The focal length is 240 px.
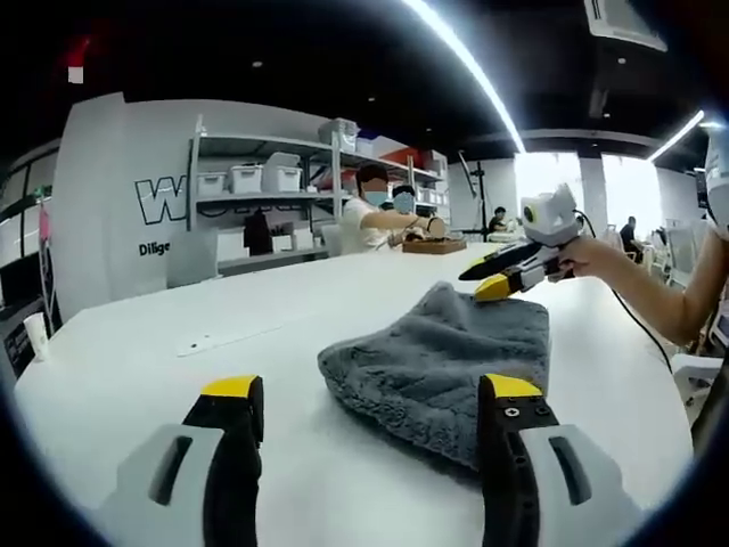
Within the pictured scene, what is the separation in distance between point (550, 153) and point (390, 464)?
607.1 centimetres

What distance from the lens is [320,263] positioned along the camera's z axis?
1090mm

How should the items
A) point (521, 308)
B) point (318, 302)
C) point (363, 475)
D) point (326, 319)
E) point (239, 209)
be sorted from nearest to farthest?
point (363, 475) → point (521, 308) → point (326, 319) → point (318, 302) → point (239, 209)

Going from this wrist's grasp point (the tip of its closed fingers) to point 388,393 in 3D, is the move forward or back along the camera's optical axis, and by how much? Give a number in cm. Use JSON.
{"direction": "forward", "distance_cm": 2.6}

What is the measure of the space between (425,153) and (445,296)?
5.21 m

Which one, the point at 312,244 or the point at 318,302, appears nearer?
the point at 318,302

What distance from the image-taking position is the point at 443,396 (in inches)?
5.43

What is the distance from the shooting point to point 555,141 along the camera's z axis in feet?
11.24

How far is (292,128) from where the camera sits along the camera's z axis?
2.71 metres

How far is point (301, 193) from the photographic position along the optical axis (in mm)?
2250

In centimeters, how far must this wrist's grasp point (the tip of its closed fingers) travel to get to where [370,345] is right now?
7.2

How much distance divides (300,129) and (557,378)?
11.626 ft

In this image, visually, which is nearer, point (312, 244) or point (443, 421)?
point (443, 421)

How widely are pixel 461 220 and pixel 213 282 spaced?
16.018 ft

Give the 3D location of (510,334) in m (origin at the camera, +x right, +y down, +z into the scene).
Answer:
(0.143, 0.061, 0.206)

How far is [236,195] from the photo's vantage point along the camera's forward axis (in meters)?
1.79

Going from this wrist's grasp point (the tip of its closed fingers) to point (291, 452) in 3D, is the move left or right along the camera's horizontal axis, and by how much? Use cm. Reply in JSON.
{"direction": "left", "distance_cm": 5.3}

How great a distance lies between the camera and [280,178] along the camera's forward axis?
204.6cm

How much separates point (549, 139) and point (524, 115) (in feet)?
4.16

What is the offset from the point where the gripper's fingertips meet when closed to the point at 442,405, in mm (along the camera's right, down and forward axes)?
(49, 32, 6)

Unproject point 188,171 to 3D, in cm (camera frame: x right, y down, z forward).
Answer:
(-192.0, -109.0, 186.1)

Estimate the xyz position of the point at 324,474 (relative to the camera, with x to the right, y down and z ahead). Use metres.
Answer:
(-0.029, 0.130, 0.114)

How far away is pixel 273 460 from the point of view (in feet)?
0.40

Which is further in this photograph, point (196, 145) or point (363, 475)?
point (196, 145)

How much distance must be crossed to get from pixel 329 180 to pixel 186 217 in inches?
74.83

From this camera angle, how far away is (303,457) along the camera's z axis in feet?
0.42

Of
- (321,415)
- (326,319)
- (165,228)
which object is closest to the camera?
(321,415)
